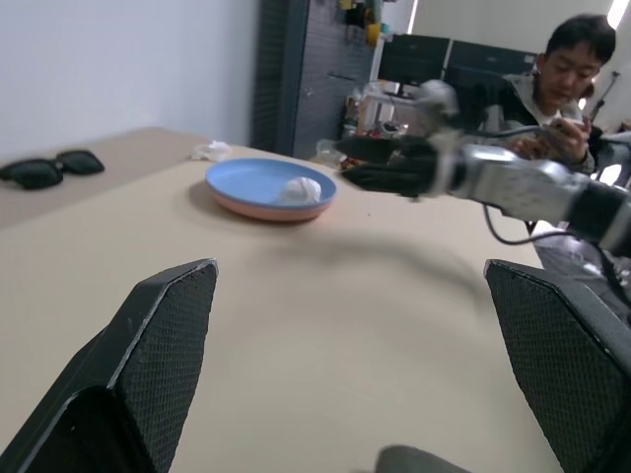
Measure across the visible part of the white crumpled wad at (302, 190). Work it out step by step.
True size: about 5.5 cm
Edge pixels: (282, 190), (320, 190)
Apparent size = 320 - 282 = 38 px
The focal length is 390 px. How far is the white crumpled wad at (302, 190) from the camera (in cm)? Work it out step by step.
Depth = focal length * true size / apparent size = 390 * 5.5 / 38 = 56.4 cm
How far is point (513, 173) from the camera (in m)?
0.39
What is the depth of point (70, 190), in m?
0.52
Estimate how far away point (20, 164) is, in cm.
50.4
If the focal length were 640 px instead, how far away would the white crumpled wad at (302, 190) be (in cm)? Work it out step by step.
Depth = focal length * true size / apparent size = 640 * 5.5 / 38 = 92.6 cm
